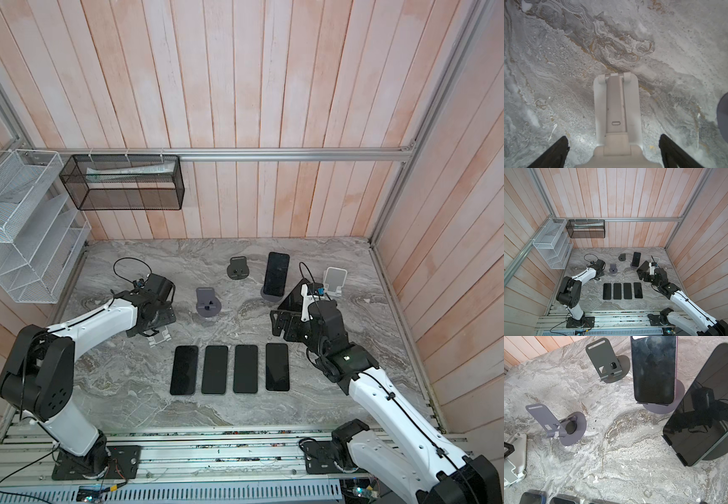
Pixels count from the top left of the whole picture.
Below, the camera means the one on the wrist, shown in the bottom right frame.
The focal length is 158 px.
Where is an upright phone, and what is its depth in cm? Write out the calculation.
Location: (653, 347)
Endpoints: (631, 353), (677, 351)
Span in pixels = sqrt((677 - 631)**2 + (353 - 351)**2) = 46 px
Real span ~ 7.0 cm
Depth = focal length * real span / span in pixels = 158 * 7.0 / 46 = 24.0 cm
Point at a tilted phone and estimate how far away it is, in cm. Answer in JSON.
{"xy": [719, 404], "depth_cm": 18.4}
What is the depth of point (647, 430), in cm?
30.7
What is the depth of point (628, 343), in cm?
44.5
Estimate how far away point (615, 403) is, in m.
0.371
